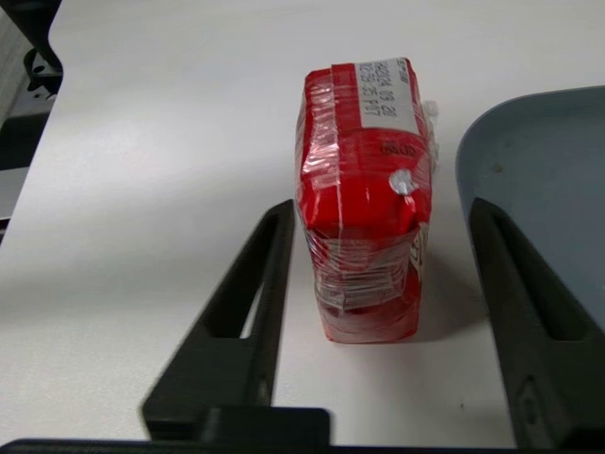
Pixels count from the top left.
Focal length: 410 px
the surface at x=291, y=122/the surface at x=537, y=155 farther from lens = the surface at x=291, y=122
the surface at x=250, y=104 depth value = 8.9 inches
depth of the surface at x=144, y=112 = 9.3 inches
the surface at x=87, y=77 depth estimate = 10.4 inches
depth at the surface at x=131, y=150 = 8.8 inches
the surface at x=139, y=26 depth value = 11.3 inches
